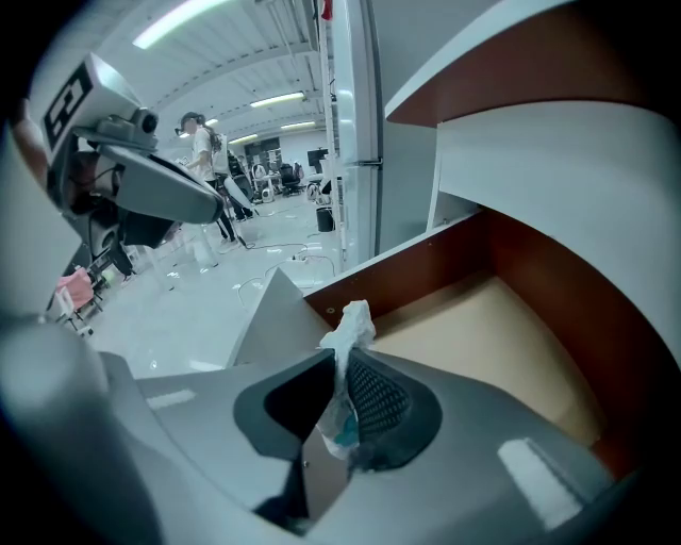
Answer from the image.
From the camera's point of view, is the spot at (397, 133) or the spot at (304, 159) farther away? Use a full sentence.
Answer: Of the spot at (304, 159) and the spot at (397, 133), the more distant from the viewpoint is the spot at (304, 159).
What is the depth value of the spot at (454, 313)? Use a full sentence.
Answer: The estimated depth of the spot at (454, 313) from the camera is 18.7 cm.
Q: distance between the spot at (304, 159) and the spot at (348, 152)? Reply in plain English.
Answer: Straight-line distance, the spot at (304, 159) to the spot at (348, 152): 419.3 cm.
Need the closer of the spot at (299, 136) and the spot at (348, 152) to the camera. Use a full sentence.
Answer: For the spot at (299, 136) versus the spot at (348, 152), closer to the camera is the spot at (348, 152).
Is the spot at (428, 238) nearer the camera than the spot at (280, 181), or is it the reverse? Use a full sentence.
Answer: Of the spot at (280, 181) and the spot at (428, 238), the one nearer the lens is the spot at (428, 238).
